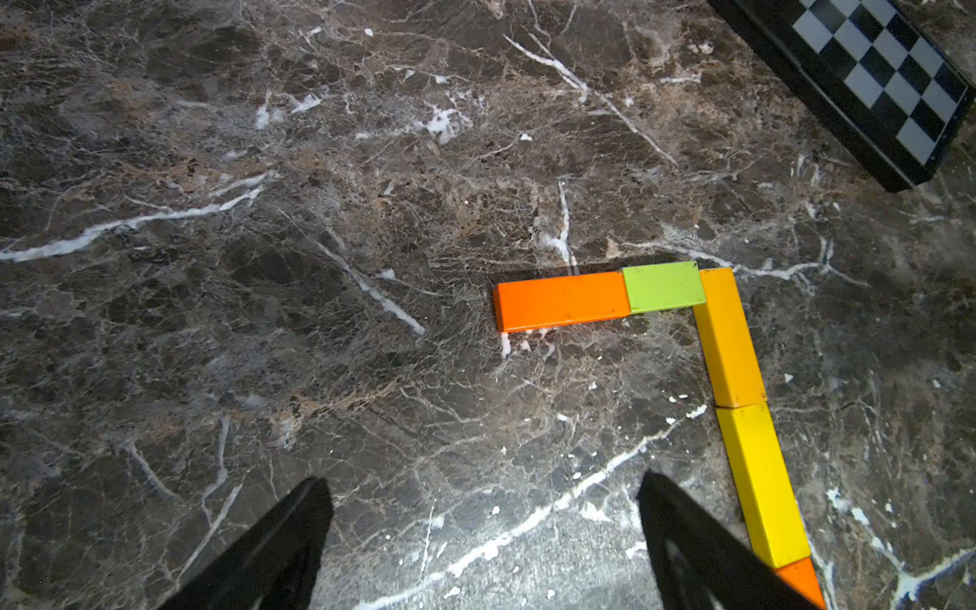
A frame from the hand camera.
The green block at (662, 286) less wide than 7cm?
A: No
B: Yes
B
How wide is the orange block at (554, 301), for grasping purposes?
A: 1cm
B: 3cm
B
gripper aperture needed for the yellow bar at (774, 522)?
A: 2cm
B: 10cm
C: 3cm
D: 6cm
C
How far into the scene is the green block at (662, 286), counting from the camera?
A: 46cm
B: 24cm
B
